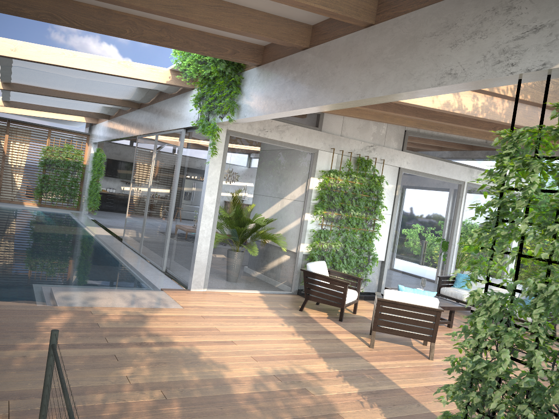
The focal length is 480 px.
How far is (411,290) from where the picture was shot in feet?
20.2

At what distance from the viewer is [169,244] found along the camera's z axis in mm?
9272

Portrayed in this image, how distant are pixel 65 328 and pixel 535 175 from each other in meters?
4.58

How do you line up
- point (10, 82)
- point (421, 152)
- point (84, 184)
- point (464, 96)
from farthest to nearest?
point (84, 184) > point (10, 82) > point (421, 152) > point (464, 96)

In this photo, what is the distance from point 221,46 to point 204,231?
9.64 ft

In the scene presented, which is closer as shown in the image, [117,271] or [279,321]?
[279,321]

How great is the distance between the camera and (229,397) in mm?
3967

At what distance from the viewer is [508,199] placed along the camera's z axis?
10.5 ft

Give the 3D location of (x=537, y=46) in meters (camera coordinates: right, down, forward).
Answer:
(1.62, -1.03, 3.04)

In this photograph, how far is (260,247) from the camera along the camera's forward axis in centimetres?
836

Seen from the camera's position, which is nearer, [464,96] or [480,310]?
[480,310]

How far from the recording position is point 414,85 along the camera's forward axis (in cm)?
394

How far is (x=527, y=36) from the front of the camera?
311cm

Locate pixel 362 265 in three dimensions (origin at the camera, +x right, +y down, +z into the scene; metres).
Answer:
(1.56, 1.07, 9.13)

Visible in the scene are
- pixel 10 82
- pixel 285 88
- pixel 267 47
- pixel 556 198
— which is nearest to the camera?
pixel 556 198

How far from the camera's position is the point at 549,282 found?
291 cm

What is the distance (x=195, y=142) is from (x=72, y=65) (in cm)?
232

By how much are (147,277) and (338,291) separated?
11.0ft

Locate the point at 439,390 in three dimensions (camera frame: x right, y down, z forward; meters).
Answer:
(1.14, 1.29, 3.46)

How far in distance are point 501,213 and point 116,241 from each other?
10.8 meters

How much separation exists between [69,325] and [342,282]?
12.4ft

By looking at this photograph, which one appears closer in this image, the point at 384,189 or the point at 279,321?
the point at 279,321

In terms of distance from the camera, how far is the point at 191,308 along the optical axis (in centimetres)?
666
